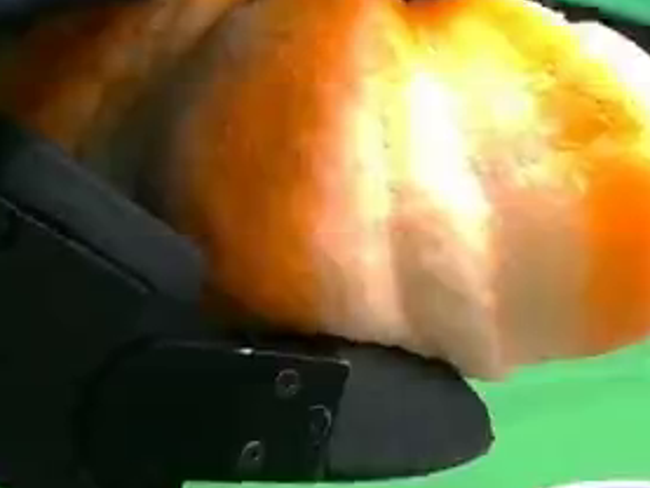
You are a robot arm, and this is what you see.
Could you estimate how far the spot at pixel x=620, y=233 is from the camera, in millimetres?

about 103 millimeters

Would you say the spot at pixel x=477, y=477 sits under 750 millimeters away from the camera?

yes

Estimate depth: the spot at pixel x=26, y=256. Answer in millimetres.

about 82 millimeters

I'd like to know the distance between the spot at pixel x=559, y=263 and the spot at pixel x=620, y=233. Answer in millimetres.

about 8 millimeters

